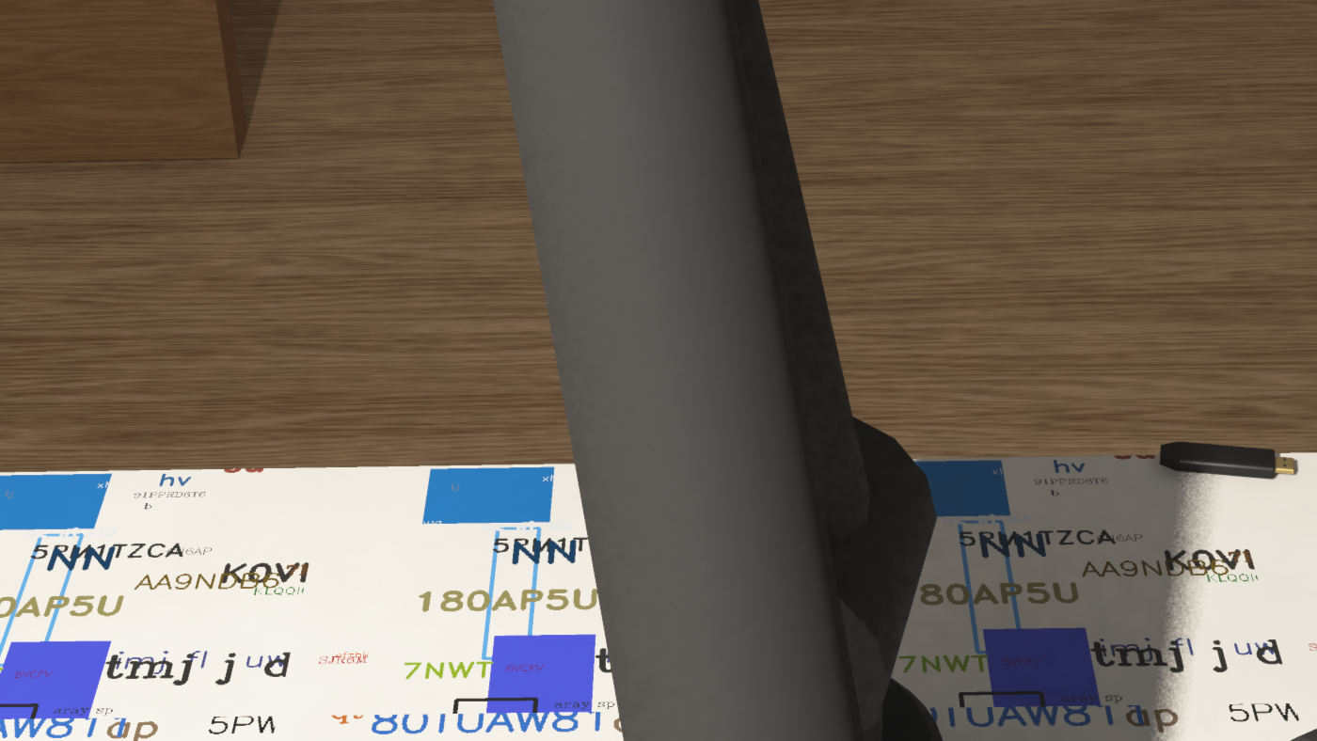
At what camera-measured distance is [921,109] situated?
9.949 ft

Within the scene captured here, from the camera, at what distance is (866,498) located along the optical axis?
2.239ft

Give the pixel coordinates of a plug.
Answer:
(1224, 460)

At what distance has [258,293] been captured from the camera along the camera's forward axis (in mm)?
2728

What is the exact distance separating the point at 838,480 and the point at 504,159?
2326mm

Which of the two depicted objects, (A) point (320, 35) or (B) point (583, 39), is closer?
(B) point (583, 39)

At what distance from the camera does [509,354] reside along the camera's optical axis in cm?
261.5

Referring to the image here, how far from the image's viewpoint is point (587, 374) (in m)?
0.53

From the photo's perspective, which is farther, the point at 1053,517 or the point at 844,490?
the point at 1053,517

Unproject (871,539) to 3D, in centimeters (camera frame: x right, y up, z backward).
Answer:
(5.9, -4.6, -67.7)

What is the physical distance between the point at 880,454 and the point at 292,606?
24.8 centimetres

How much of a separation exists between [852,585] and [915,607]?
18.6 centimetres

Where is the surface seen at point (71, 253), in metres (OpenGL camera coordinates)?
(-0.671, 0.134, -2.810)

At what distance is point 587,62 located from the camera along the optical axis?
523 millimetres

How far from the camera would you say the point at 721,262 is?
524mm

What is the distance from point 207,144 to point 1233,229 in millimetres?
1213

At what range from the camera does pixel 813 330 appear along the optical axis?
64.3 cm

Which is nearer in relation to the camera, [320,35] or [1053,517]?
[1053,517]
